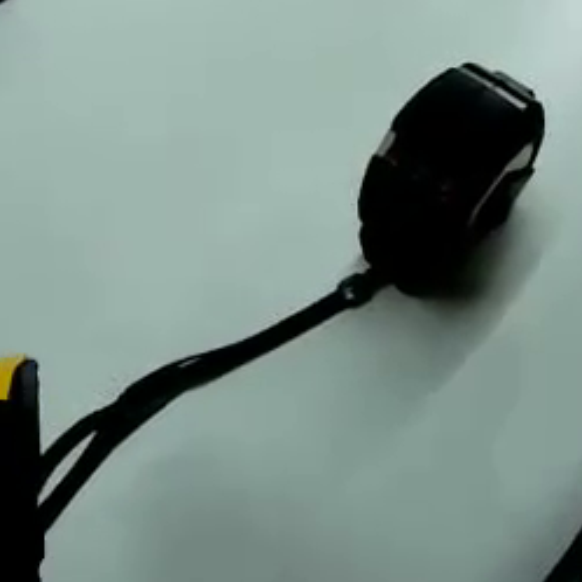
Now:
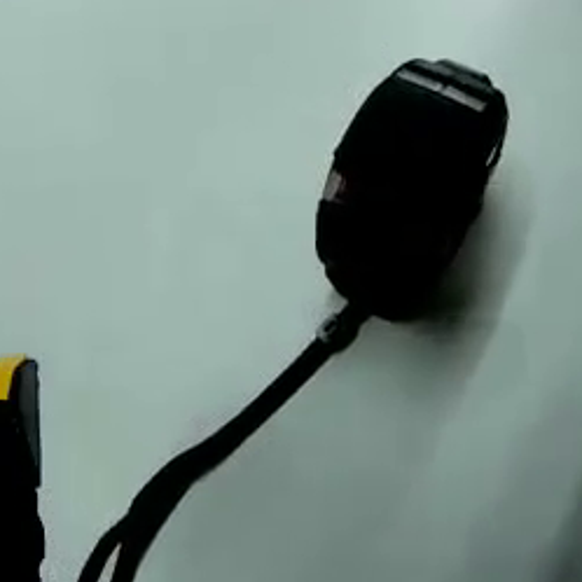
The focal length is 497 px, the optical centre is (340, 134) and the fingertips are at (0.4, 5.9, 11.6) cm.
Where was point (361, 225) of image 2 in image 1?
[399, 192]
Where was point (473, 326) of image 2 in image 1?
[481, 314]
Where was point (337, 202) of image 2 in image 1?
[387, 158]
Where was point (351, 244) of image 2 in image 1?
[386, 208]
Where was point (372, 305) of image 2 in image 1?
[392, 273]
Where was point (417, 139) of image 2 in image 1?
[464, 121]
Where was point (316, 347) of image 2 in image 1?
[332, 299]
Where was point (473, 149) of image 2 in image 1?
[511, 141]
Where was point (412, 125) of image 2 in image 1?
[462, 110]
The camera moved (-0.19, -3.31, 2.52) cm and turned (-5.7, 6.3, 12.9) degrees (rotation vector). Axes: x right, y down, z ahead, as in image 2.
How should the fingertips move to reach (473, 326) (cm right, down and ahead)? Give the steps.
In image 1: (481, 314)
Lens distortion: noticeable, but triangulation still works here
With the camera's turn undone = (481, 314) rotated by (5.7, -6.3, -12.9) degrees = (450, 228)
Shift in y = 228 − 326 = -98 px
Pixels from centre = 228 − 134 = 94 px
Depth = (focal length × move down − pixels from centre × move ahead) ÷ shift = (497 × (-3.31) − 94 × 2.52) ÷ (-98) = (-1645.07 − 236.88) ÷ (-98) = -1881.95 ÷ (-98) = 19.2 cm
Right of the camera ≈ 5.6 cm
Down from the camera ≈ 8.1 cm
Offset = (right, down, depth) − fingertips = (5.6, 8.1, 19.2) − (0.4, 5.9, 11.6) = (5.2, 2.2, 7.6) cm
Between the fingers? no
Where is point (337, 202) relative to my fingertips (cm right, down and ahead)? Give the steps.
In image 1: (387, 158)
Lens distortion: small
With the camera's turn undone = (387, 158) rotated by (5.7, -6.3, -12.9) degrees = (331, 104)
Shift in y = 104 − 202 = -98 px
Pixels from centre = 104 − 134 = -30 px
Depth = (focal length × move down − pixels from centre × move ahead) ÷ shift = (497 × (-3.31) − (-30) × 2.52) ÷ (-98) = (-1645.07 − (-75.6)) ÷ (-98) = -1569.47 ÷ (-98) = 16.0 cm
Right of the camera = (x − centre x) × depth ÷ focal length = (337 − 340) × 16.0 ÷ 497 = -0.1 cm
Down from the camera = (y − centre y) × depth ÷ focal length = (202 − 134) × 16.0 ÷ 497 = 2.2 cm
Offset = (right, down, depth) − fingertips = (-0.1, 2.2, 16.0) − (0.4, 5.9, 11.6) = (-0.5, -3.7, 4.4) cm
Between the fingers? no
